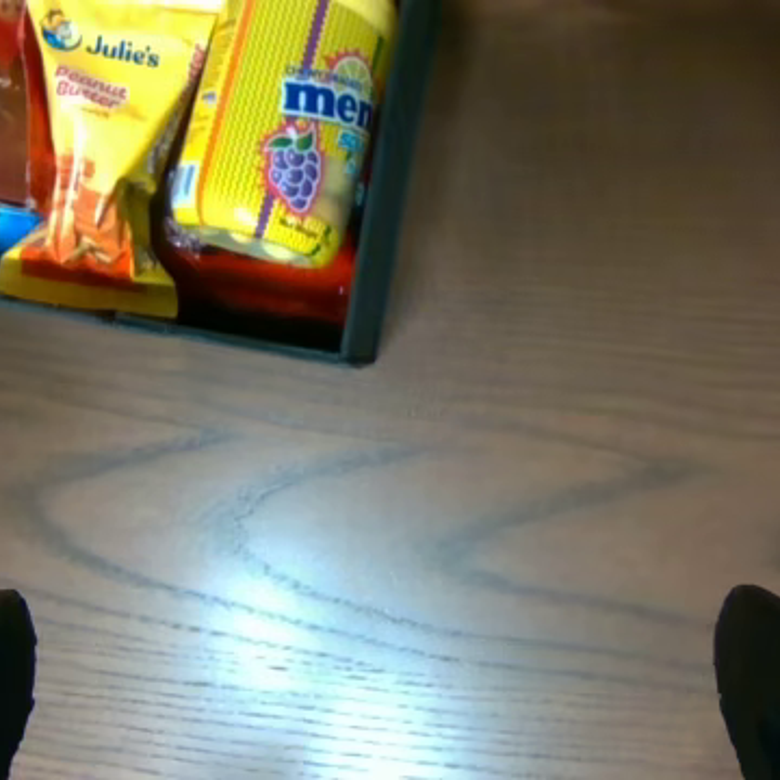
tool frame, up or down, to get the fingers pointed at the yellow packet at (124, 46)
up

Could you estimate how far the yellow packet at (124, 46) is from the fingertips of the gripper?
21.9 cm

